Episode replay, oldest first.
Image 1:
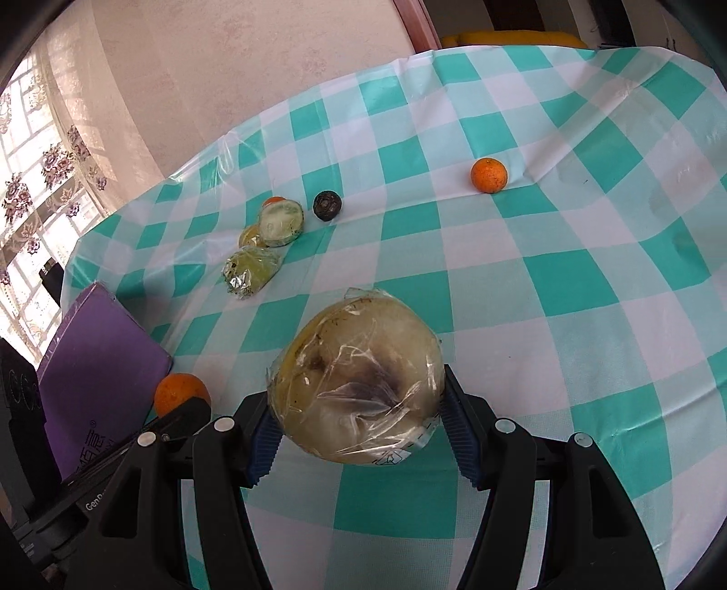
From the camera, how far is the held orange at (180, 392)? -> It's about 14.5 centimeters away.
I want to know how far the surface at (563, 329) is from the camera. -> Approximately 12.9 centimeters.
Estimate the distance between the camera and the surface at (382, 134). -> Around 32.0 centimeters.
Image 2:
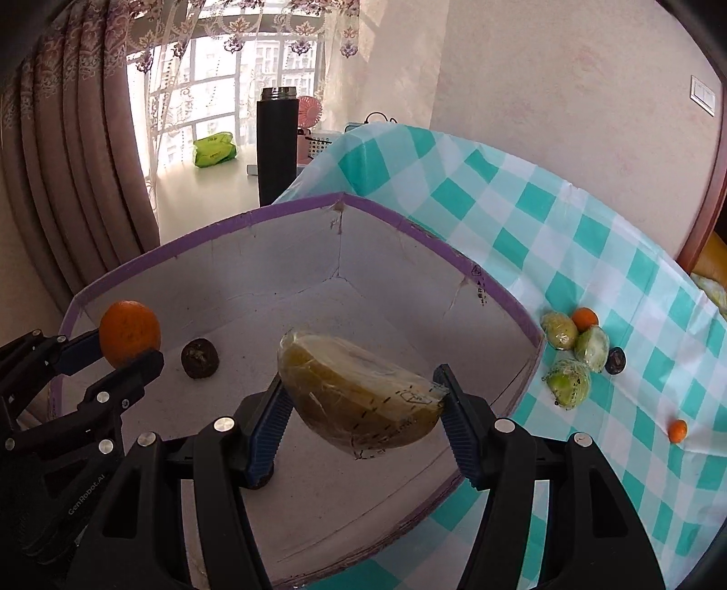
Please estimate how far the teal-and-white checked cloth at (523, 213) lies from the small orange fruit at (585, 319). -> Roughly 19.6 centimeters in a straight line.
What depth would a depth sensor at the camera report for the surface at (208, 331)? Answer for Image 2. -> Estimated at 27.6 centimeters.
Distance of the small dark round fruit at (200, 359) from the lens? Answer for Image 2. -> Roughly 22.9 centimeters.
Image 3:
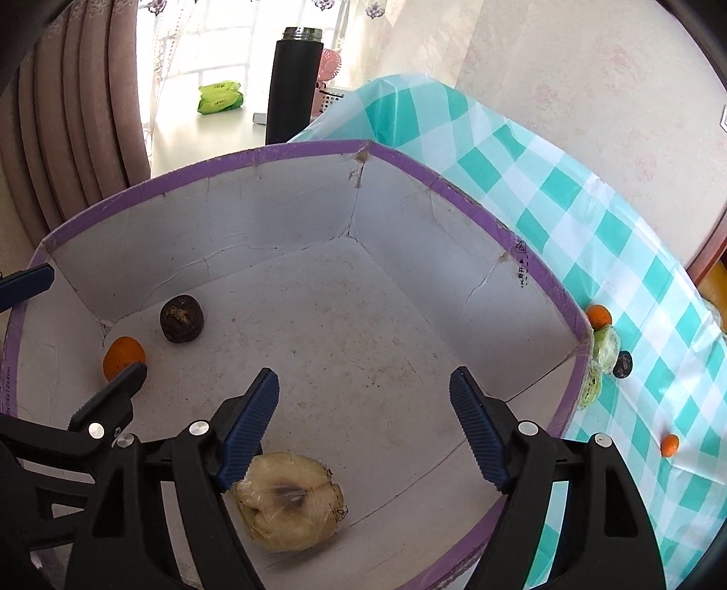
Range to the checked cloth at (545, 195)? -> That's 34.7 centimeters.
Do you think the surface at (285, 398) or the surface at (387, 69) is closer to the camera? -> The surface at (285, 398).
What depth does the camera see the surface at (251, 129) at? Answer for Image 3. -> The surface at (251, 129) sits about 46.8 centimeters away.
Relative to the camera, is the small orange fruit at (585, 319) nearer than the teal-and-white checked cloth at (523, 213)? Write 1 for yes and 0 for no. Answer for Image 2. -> 1
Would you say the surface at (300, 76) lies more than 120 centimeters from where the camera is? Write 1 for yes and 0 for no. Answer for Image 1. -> 0
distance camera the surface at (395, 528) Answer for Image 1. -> Maybe 9.3 centimeters.
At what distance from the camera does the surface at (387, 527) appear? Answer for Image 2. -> About 16.2 centimeters.
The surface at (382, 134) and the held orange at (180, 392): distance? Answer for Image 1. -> Straight line: 35.8 centimeters.
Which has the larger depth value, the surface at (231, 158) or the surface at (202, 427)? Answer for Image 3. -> The surface at (231, 158) is deeper.
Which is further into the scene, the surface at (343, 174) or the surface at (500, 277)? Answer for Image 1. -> The surface at (343, 174) lies farther out.
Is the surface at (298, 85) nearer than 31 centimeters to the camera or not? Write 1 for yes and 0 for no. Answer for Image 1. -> 0
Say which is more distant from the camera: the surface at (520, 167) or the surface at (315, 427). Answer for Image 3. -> The surface at (520, 167) lies farther out.
